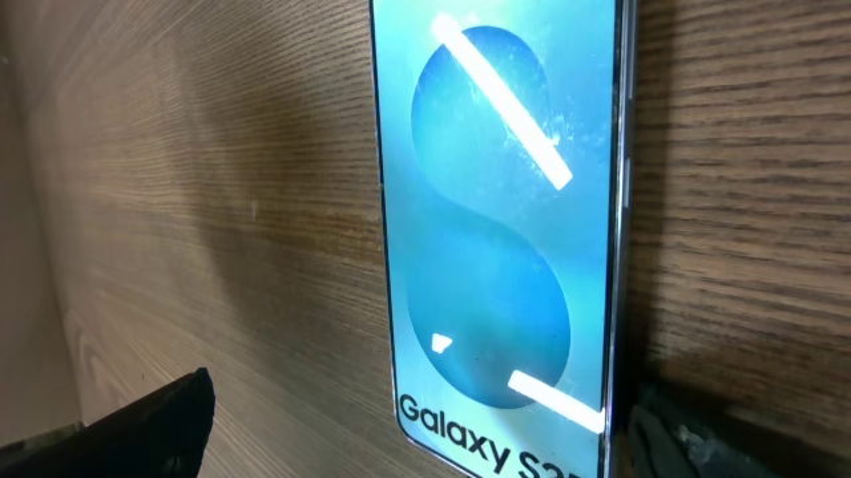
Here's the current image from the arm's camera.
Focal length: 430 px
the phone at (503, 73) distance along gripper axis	2.9 cm.
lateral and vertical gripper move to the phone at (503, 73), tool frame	1.8 cm to the right and 6.5 cm up.
